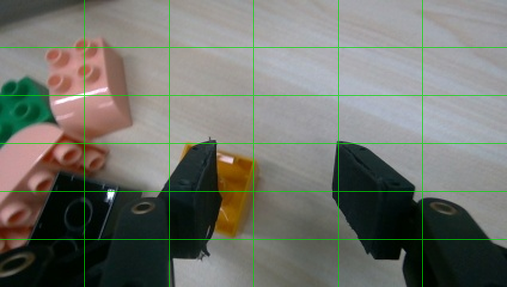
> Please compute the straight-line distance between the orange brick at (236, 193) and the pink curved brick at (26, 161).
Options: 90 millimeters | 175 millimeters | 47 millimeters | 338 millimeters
90 millimeters
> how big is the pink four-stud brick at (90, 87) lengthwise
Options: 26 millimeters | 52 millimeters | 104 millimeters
52 millimeters
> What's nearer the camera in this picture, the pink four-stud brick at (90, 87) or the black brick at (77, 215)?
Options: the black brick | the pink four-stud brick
the black brick
